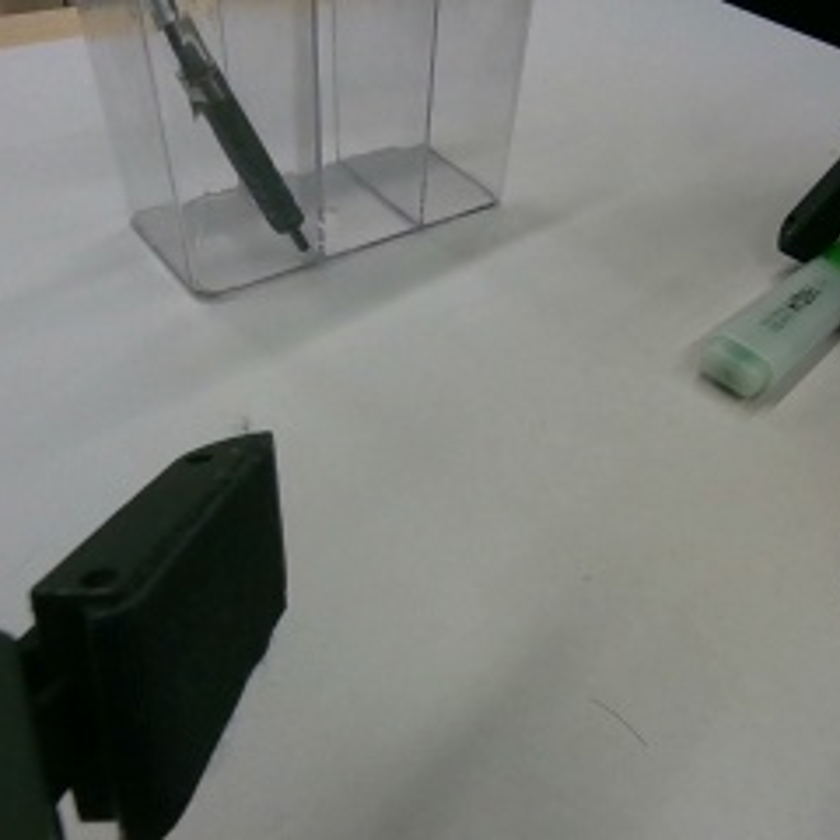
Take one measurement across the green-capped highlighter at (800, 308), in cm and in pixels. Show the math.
Actual size ≈ 2.7 cm
Endpoints: (781, 281), (828, 346)
Size in the image = √((828 − 781)² + (346 − 281)²) = 80 px
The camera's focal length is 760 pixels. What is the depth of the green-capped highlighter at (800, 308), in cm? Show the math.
Distance = focal length × actual size / size in the image = 760 × 2.7 / 80 = 25.6 cm
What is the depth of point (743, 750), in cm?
15.7
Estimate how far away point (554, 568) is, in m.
0.183
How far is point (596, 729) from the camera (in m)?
0.156
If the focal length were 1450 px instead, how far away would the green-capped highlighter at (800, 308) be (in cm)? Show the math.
Distance = focal length × actual size / size in the image = 1450 × 2.7 / 80 = 48.9 cm
